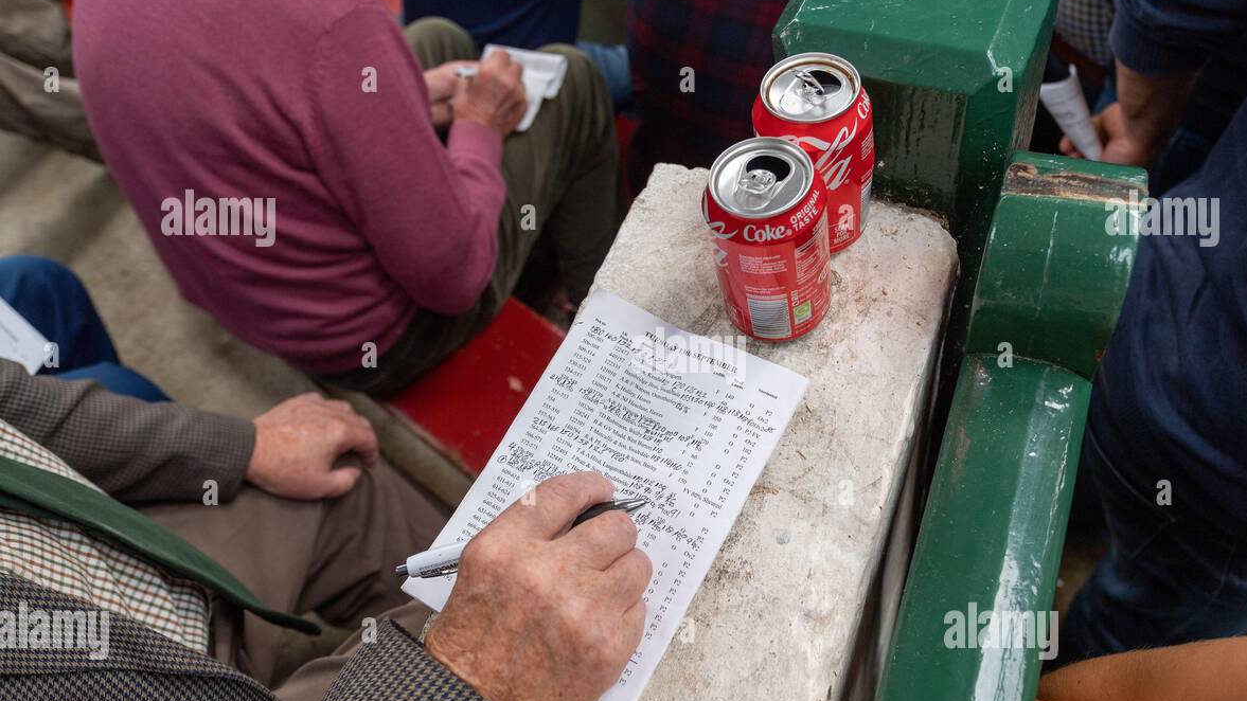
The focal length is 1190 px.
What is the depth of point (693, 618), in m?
0.638
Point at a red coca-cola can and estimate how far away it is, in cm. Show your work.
Pixel: (770, 238)
Edge pixels: (756, 138), (784, 340)
Apparent size = √((784 − 756)² + (340 − 138)²) = 204 px
Real size ≈ 11.0 cm
Distance = focal length × real size ÷ apparent size = 1190 × 11.0 ÷ 204 = 64.2 cm
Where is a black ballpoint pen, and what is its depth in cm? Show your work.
Pixel: (580, 519)
Edge pixels: (401, 577), (646, 500)
Apparent size = √((646 − 401)² + (577 − 500)²) = 257 px
Real size ≈ 14.3 cm
Distance = focal length × real size ÷ apparent size = 1190 × 14.3 ÷ 257 = 66.2 cm
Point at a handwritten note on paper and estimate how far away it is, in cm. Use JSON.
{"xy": [643, 448], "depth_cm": 68.4}
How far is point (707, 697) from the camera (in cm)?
61.8
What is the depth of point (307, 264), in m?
0.973
